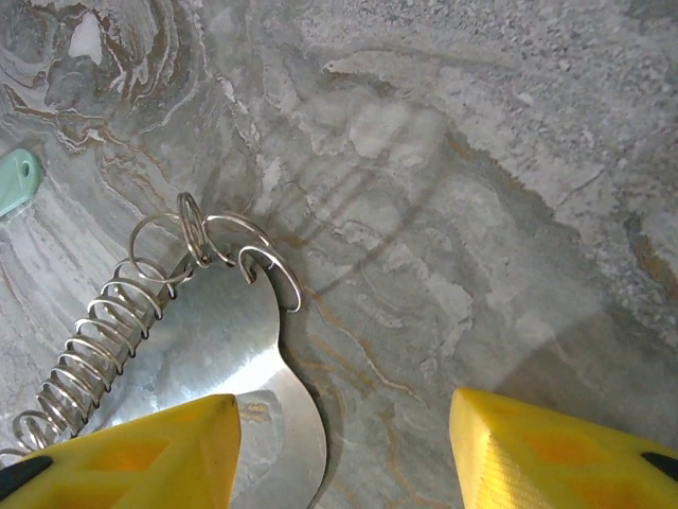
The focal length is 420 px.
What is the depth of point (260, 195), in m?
0.121
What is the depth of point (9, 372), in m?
0.186
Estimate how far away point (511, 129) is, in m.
0.090
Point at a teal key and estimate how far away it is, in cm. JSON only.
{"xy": [19, 167], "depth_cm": 17.5}
